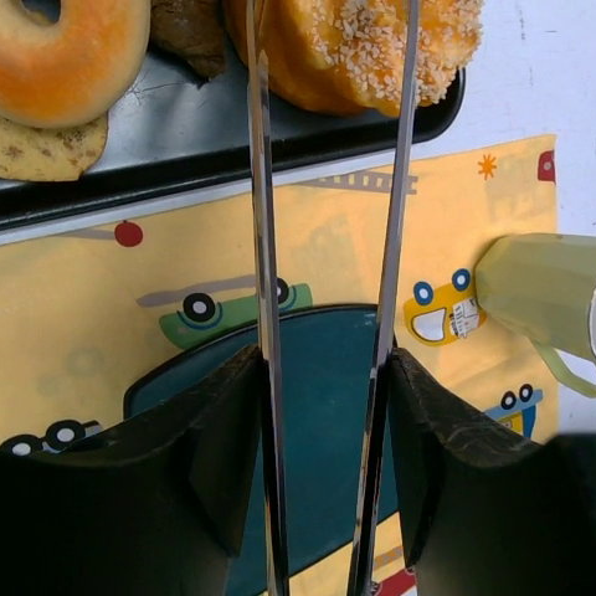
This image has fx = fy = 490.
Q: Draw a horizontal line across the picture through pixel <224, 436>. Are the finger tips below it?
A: No.
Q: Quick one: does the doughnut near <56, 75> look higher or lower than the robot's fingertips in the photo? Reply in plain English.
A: The doughnut near <56, 75> is higher in the photo.
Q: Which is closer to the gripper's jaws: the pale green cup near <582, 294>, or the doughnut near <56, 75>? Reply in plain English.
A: Between the pale green cup near <582, 294> and the doughnut near <56, 75>, the end effector is closest to the doughnut.
